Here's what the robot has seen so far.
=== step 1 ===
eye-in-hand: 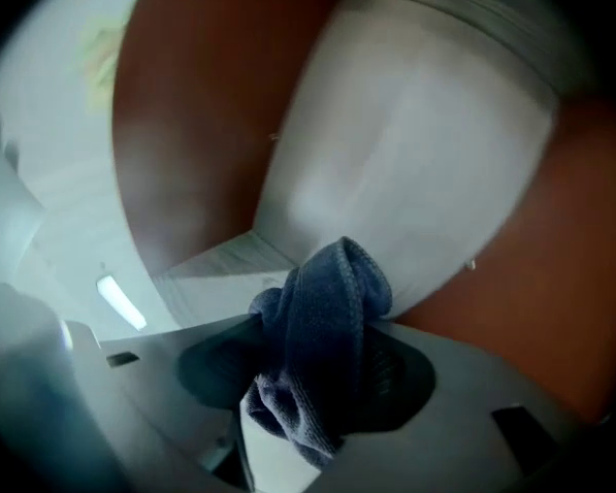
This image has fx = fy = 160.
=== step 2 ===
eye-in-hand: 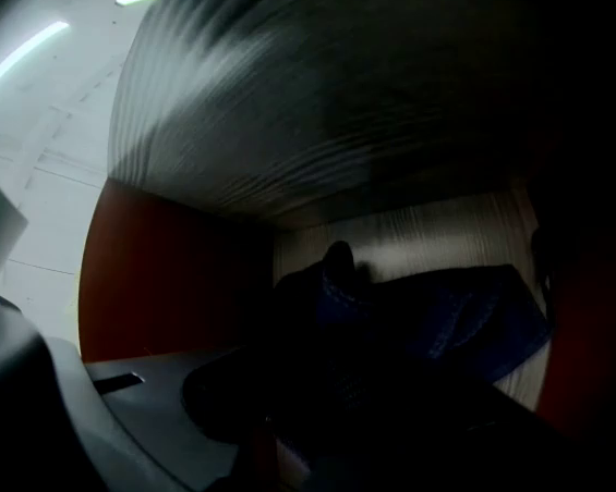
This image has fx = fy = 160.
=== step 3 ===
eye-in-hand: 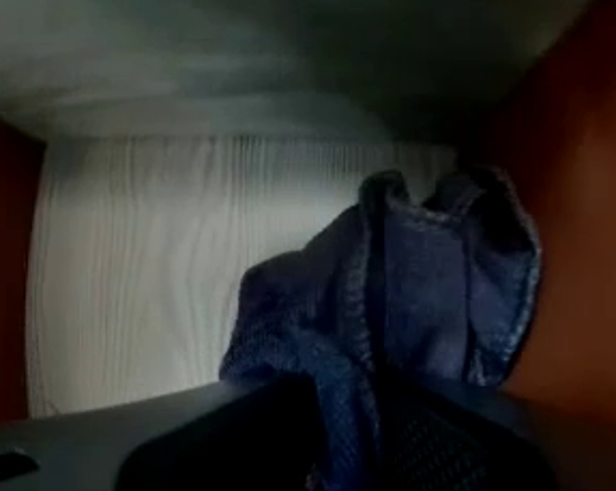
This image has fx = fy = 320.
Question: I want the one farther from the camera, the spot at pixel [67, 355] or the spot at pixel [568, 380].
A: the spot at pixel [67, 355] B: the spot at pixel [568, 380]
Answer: A

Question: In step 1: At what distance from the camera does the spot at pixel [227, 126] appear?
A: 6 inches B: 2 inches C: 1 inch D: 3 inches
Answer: D

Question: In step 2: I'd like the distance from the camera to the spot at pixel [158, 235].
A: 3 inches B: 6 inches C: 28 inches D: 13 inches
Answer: A

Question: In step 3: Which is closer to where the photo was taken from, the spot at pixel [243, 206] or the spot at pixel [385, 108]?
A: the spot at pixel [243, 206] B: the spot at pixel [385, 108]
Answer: B

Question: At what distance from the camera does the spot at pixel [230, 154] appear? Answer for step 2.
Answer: 2 inches.

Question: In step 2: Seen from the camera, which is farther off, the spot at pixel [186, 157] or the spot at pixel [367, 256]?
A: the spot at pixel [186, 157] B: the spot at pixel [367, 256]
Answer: B

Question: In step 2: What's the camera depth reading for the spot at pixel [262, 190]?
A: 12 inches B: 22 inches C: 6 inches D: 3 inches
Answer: D

